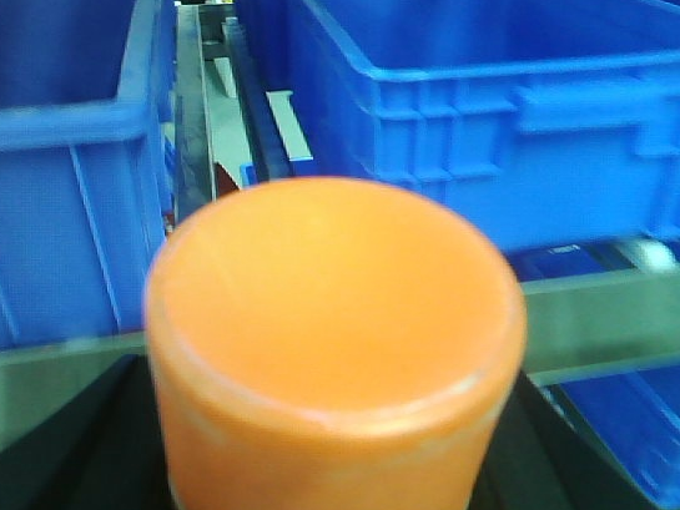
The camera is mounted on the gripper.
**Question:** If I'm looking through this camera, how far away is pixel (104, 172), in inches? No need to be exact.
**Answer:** 13in

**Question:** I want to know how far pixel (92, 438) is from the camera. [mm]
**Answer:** 84mm

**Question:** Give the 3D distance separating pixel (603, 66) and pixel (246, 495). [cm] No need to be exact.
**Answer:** 42cm

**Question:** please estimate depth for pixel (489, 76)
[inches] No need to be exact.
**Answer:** 16in

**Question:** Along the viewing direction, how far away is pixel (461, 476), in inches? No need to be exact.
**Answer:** 3in

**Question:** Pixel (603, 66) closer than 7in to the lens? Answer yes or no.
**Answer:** No

